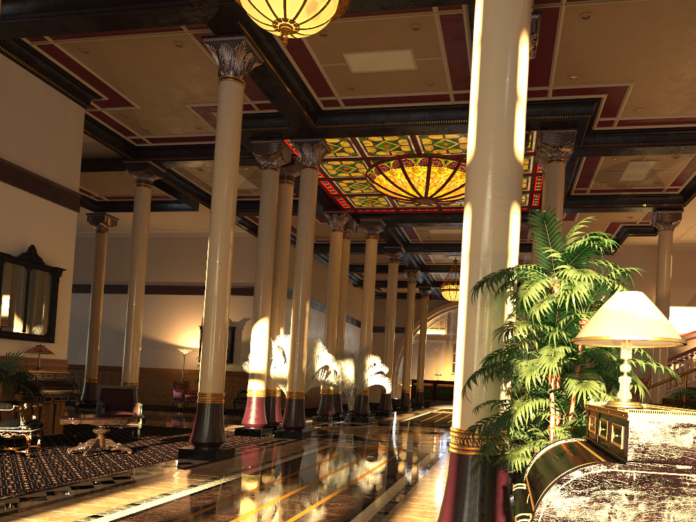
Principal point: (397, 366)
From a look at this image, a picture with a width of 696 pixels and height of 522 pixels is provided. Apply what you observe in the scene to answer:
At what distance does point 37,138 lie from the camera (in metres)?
9.72

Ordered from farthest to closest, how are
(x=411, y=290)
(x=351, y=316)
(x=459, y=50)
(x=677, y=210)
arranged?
(x=351, y=316) > (x=411, y=290) > (x=677, y=210) > (x=459, y=50)

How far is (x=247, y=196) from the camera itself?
1652 cm

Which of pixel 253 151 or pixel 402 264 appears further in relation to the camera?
pixel 402 264

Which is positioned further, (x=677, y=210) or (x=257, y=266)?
(x=677, y=210)

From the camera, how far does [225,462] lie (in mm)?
7981

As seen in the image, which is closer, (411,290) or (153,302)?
(153,302)

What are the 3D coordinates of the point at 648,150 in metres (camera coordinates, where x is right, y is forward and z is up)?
(4.88, 11.48, 4.19)

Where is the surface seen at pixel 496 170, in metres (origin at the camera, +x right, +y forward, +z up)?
(0.59, 3.50, 1.16)

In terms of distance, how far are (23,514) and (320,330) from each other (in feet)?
66.6

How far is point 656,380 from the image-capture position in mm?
15146

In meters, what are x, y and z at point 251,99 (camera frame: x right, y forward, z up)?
(-2.68, 10.74, 4.85)

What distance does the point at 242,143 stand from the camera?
1199cm

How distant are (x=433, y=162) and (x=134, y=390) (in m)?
7.67

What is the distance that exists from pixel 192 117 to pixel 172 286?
1075cm

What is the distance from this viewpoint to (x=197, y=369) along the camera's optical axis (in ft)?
69.2

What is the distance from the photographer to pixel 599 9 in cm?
778

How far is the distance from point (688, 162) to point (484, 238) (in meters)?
11.4

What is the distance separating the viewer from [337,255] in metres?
16.5

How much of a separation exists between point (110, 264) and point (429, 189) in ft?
46.0

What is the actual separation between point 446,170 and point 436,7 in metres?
5.28

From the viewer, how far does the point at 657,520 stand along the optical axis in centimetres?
161

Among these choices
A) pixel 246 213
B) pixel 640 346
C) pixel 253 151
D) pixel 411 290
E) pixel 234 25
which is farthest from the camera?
pixel 411 290
